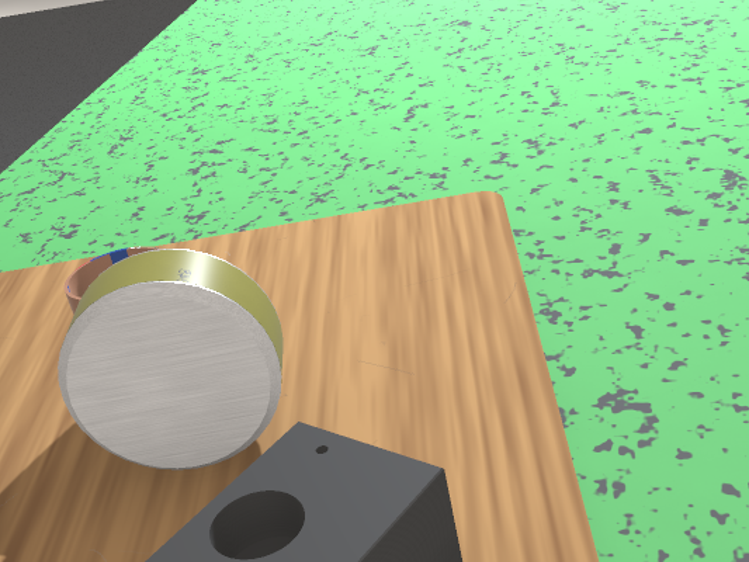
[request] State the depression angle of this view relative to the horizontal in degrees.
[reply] 29
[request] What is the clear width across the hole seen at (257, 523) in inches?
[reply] 1
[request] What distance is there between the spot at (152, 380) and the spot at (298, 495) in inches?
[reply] 4
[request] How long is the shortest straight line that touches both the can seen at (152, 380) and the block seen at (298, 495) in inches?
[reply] 2
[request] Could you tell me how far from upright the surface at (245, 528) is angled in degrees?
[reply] 0
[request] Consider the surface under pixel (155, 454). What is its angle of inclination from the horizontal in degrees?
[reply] 90
